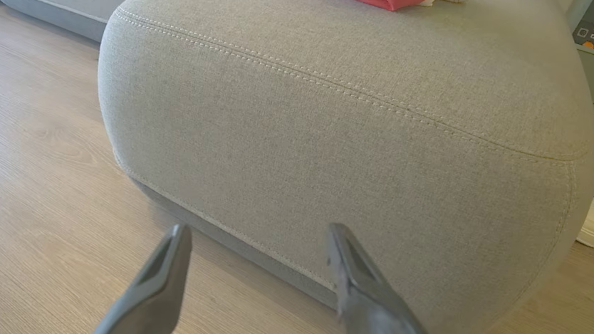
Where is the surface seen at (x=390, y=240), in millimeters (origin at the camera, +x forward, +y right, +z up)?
(320, 84, -67)

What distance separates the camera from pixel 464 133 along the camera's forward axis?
0.278 metres

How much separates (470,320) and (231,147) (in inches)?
11.54

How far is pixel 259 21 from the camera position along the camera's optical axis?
1.169 ft

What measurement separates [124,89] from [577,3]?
4.859ft

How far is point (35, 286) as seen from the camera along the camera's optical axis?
0.451 m

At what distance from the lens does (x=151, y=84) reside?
0.385 meters

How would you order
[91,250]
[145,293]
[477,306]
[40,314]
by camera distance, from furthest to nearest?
[91,250] > [40,314] > [477,306] > [145,293]

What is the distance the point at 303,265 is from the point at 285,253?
1.00 inches

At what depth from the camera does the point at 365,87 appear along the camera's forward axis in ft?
0.990

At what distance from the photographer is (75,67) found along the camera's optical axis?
3.191 feet

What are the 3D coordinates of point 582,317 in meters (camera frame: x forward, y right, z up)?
(0.568, 0.465, -0.245)

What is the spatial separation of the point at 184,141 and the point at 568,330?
2.103 feet

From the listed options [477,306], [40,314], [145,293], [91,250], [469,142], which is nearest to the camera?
[145,293]

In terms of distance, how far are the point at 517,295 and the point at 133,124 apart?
0.452 metres

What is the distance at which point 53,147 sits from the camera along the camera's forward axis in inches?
27.09

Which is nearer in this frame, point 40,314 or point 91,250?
point 40,314

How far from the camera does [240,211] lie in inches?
15.99

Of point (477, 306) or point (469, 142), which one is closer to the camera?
point (469, 142)

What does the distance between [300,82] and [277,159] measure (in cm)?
7.7

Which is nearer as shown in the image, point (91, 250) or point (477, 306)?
point (477, 306)

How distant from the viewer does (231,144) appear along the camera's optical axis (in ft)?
1.195

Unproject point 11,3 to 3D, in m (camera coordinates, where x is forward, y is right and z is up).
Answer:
(1.102, -0.953, 0.551)
